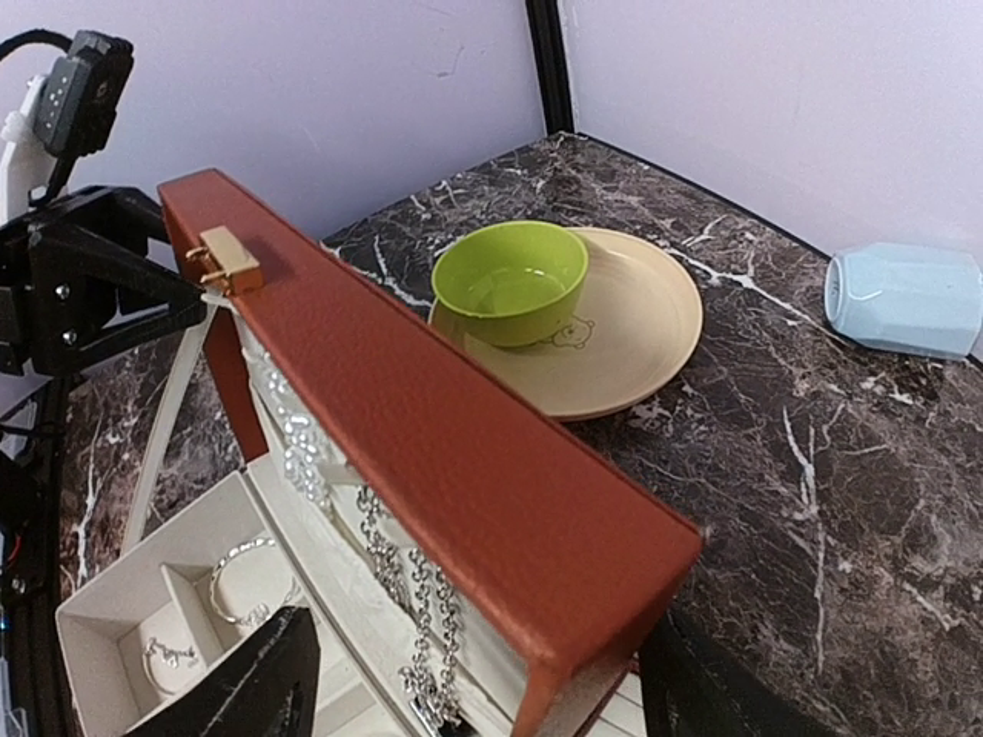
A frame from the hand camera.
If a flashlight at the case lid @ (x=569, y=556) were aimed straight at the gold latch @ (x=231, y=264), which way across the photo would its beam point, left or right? left
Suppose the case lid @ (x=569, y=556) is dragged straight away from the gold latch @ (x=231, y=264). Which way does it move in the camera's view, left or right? right
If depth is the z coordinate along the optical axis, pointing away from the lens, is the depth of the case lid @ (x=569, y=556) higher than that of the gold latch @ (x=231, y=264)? no
